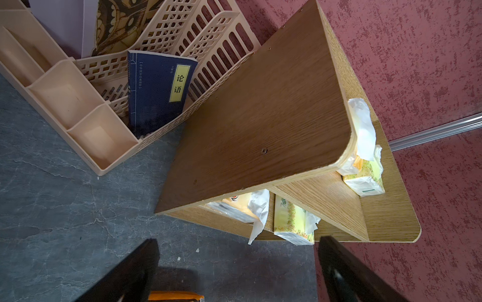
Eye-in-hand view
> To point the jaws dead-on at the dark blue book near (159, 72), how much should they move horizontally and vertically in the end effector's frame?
Left: 6.1 inches, up: 2.5 inches
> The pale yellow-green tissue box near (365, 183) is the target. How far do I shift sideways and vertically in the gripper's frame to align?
Right: 9.2 inches, down: 4.1 inches
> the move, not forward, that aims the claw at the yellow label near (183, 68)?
Left: 4.7 inches, up: 2.7 inches
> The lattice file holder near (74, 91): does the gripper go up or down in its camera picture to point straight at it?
Up
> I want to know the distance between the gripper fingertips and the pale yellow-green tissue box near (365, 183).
12.6 inches
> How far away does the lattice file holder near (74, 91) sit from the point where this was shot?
12.6 inches
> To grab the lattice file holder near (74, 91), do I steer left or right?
Left
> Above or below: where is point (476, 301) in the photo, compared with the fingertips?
Below
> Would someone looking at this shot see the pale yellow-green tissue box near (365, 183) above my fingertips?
Yes
